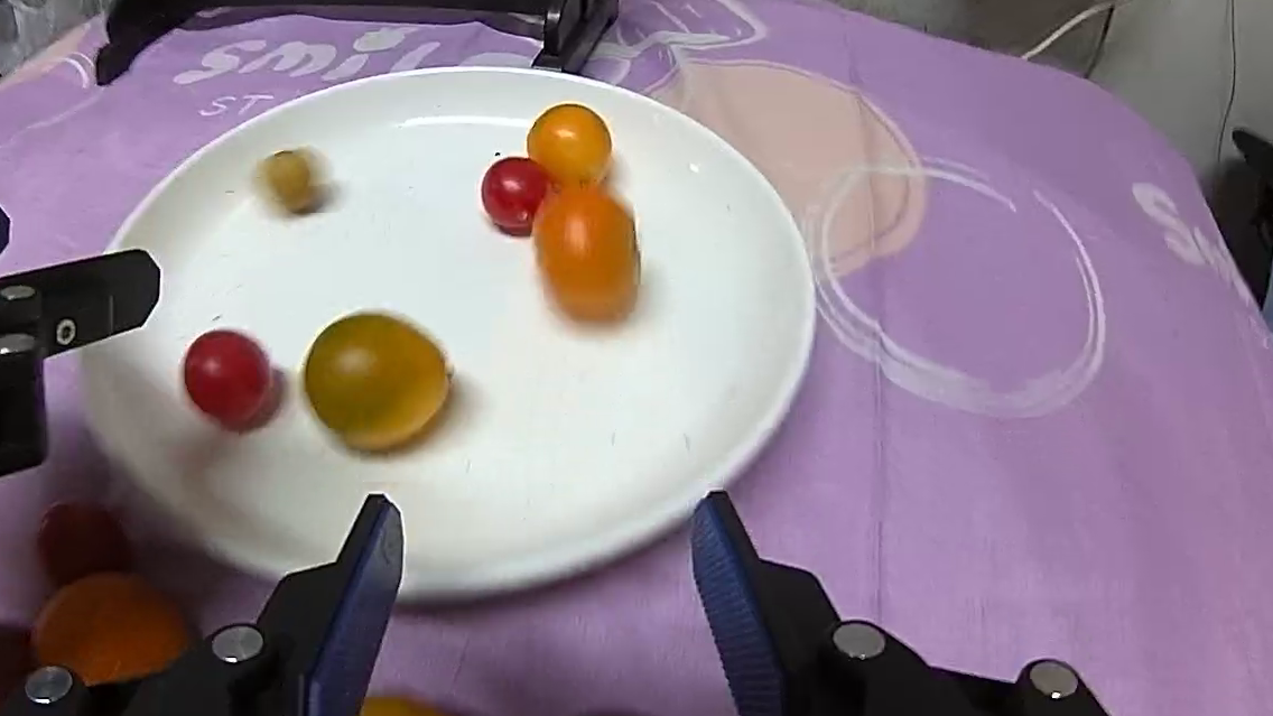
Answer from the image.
Query: For a two-finger grasp, how wide is the yellow-green tomato in centimeters? Answer in a sentence.
Result: I'd estimate 4.0 centimeters.
Query: Guess how far the blurred orange mandarin is from the lens. (Unit: centimeters) Tell me briefly.
Result: 21.8 centimeters from the camera.
Query: I want to know how far the white plate is from the camera. (Unit: centimeters) Tell me briefly.
Result: Looks like 16.9 centimeters.
Query: Which is the far one, the blurred small yellow-brown fruit or the yellow-green tomato? Answer in a sentence.
Result: It would be the blurred small yellow-brown fruit.
